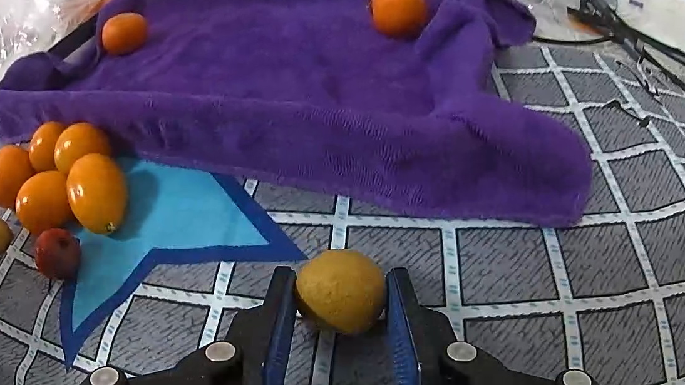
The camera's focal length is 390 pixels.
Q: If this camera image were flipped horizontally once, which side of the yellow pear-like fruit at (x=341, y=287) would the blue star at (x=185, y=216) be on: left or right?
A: right
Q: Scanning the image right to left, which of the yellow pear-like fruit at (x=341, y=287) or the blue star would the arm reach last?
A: the blue star
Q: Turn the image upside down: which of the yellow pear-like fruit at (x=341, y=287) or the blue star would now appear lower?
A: the blue star
